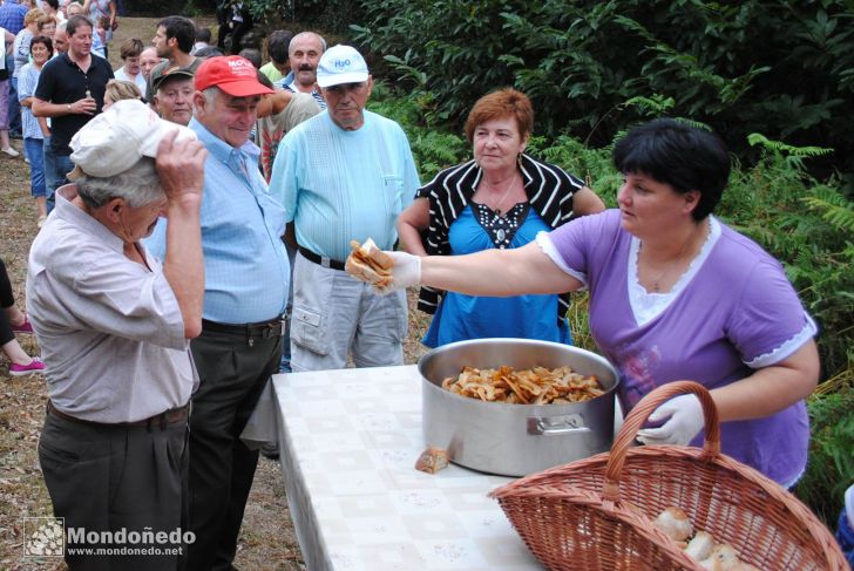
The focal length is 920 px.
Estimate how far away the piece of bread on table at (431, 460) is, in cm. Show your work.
Endpoints: (415, 463), (448, 462)
Physical span: about 8.7 cm
Span in pixels = sqrt((448 - 415)^2 + (463 - 462)^2) = 33 px
Distance from the camera = focal length * physical span / span in pixels = 920 * 8.7 / 33 = 242.5 cm
